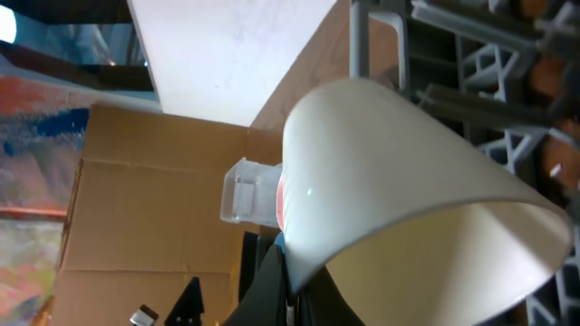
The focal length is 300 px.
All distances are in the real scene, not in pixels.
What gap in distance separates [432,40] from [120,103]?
1.18m

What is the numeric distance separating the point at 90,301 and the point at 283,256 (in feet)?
4.04

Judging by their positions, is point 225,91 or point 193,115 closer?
point 225,91

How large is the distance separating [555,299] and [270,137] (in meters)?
0.73

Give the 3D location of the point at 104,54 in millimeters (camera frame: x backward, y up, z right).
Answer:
(-908, 333, -569)

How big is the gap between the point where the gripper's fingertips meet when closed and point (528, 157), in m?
0.16

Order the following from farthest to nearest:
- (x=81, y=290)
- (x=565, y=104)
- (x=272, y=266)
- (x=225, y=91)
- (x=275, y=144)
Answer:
(x=81, y=290)
(x=225, y=91)
(x=275, y=144)
(x=565, y=104)
(x=272, y=266)

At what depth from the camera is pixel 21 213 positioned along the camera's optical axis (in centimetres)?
98.8

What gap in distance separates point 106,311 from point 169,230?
0.34m

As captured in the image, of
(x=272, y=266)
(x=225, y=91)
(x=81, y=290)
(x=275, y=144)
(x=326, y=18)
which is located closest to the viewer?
(x=272, y=266)

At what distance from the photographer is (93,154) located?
1069mm

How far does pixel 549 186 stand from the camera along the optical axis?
160 mm

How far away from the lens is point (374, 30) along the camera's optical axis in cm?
36.1

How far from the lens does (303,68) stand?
622mm

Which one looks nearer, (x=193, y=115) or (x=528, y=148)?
(x=528, y=148)

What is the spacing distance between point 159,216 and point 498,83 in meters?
1.14

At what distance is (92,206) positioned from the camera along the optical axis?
1.04 m

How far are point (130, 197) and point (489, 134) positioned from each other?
1153 millimetres

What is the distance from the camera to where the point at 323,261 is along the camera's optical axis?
69 millimetres

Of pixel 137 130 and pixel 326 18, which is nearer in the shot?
pixel 326 18

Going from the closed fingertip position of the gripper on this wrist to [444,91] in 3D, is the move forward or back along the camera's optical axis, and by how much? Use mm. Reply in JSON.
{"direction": "forward", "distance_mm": 39}

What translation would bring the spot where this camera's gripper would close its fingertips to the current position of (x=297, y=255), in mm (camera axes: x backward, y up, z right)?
(17, 10, 3)

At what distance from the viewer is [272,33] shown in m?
0.60

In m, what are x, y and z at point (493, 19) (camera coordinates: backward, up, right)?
(-0.155, 0.076, 0.110)

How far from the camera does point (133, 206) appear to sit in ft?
3.55

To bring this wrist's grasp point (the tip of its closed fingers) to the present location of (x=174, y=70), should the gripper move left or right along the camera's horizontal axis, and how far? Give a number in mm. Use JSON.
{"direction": "left", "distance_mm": 313}

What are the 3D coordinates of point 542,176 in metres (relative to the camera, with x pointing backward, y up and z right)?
(-0.164, -0.008, 0.143)
